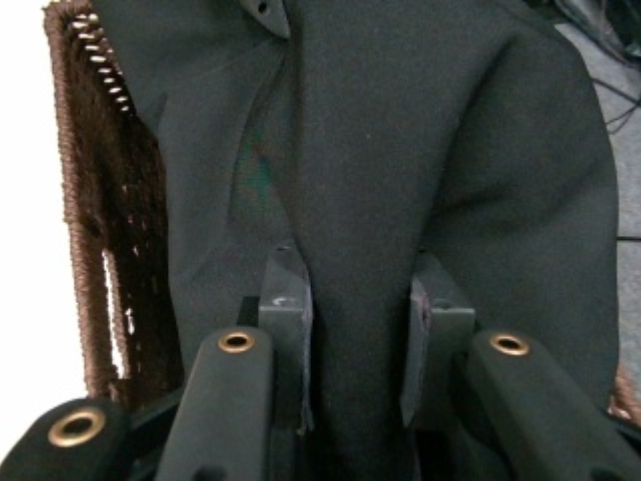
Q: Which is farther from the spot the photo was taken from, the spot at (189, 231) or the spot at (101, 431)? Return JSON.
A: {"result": "spot at (189, 231)"}
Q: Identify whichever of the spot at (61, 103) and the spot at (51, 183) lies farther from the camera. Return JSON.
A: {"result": "spot at (51, 183)"}
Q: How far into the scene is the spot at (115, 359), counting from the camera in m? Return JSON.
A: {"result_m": 0.24}
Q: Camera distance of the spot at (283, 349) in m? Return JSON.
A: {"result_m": 0.07}
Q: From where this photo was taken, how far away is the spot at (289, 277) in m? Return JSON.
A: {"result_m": 0.08}
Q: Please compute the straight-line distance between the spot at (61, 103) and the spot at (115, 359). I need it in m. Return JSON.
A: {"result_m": 0.15}
